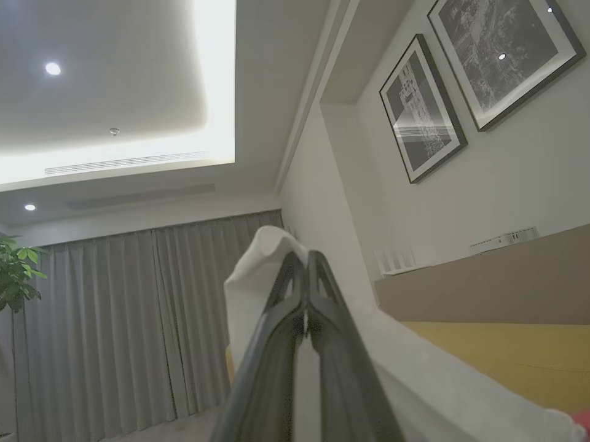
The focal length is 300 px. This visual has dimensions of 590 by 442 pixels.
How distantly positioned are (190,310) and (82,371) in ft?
3.90

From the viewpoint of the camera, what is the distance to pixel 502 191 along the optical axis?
1.13 m

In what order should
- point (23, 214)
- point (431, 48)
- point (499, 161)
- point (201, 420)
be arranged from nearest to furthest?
point (499, 161) < point (431, 48) < point (201, 420) < point (23, 214)

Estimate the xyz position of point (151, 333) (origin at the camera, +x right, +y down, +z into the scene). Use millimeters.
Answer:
(-1541, 1207, 3188)

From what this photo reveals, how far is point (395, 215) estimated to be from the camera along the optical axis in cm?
186.9

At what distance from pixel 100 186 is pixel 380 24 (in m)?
2.80

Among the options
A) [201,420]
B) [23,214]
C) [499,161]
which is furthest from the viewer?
[23,214]

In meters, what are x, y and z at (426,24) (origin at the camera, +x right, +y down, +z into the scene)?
(0.605, -0.903, 1.373)

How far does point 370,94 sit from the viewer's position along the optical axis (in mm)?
1925

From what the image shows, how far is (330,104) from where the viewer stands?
2092 millimetres

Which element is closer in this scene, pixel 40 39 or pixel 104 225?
pixel 40 39

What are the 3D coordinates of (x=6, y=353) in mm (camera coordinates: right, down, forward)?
(-2756, 1267, 2741)

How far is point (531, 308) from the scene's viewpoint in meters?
0.83

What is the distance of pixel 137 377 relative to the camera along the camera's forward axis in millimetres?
3035

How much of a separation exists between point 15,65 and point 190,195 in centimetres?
199.9

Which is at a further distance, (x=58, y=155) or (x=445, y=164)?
(x=58, y=155)

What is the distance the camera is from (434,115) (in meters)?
1.39

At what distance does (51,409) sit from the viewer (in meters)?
2.79

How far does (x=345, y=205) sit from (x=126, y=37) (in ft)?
5.15

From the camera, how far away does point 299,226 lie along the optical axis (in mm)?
3091

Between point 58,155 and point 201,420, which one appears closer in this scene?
point 58,155

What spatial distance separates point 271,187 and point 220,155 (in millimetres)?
1003

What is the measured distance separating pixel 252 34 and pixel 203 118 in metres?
0.86
